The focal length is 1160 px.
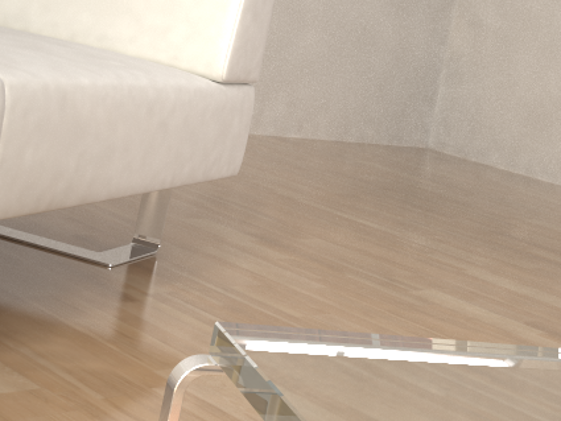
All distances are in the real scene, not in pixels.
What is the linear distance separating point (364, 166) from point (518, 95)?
1210mm

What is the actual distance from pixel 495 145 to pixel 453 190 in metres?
1.21

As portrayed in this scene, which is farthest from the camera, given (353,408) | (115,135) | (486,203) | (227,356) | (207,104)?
(486,203)

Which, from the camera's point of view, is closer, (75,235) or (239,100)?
(239,100)

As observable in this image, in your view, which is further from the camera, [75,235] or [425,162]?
[425,162]

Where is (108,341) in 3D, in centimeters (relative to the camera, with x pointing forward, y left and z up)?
(182, 25, -18)

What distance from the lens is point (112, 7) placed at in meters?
2.21

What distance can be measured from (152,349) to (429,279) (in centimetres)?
101

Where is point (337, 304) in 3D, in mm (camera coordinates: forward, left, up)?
(2300, -111, -174)

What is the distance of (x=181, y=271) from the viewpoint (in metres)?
2.33

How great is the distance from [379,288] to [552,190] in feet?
8.55

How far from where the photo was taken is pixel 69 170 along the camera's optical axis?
1.70m

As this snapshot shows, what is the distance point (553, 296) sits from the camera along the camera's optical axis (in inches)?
109

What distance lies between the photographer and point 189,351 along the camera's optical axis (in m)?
1.84

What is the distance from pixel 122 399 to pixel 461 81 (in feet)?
13.7

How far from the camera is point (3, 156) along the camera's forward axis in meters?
1.53

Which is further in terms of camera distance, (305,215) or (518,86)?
(518,86)

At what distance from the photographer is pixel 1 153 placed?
1526 mm

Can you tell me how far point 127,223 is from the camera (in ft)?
8.72

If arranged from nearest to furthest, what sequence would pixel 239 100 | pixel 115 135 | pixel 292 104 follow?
pixel 115 135 < pixel 239 100 < pixel 292 104

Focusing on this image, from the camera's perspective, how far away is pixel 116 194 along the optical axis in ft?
6.14

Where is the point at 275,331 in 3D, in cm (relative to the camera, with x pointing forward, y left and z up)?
(108, 0, -10)

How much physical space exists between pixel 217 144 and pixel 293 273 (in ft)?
1.35
